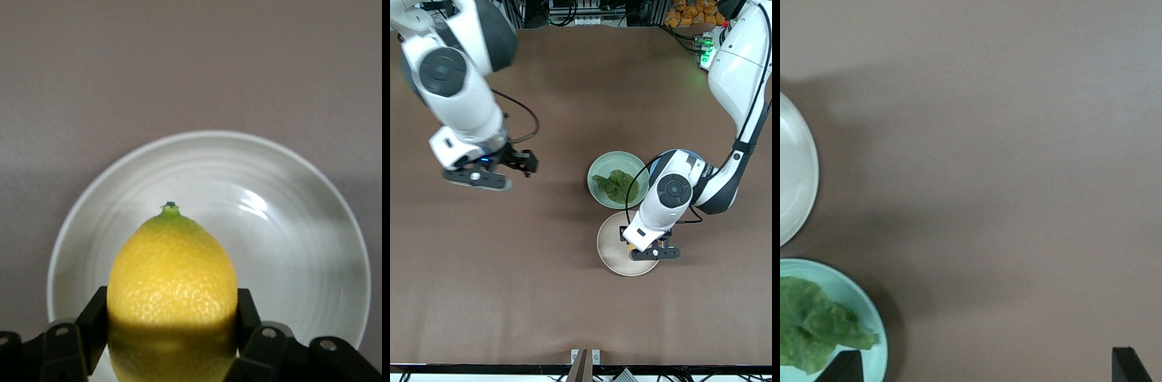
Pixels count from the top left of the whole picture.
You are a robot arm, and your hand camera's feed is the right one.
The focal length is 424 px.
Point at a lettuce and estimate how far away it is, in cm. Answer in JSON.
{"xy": [796, 323], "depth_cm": 43.8}
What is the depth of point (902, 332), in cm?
47.0
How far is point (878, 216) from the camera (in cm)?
45.2
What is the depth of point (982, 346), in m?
0.471
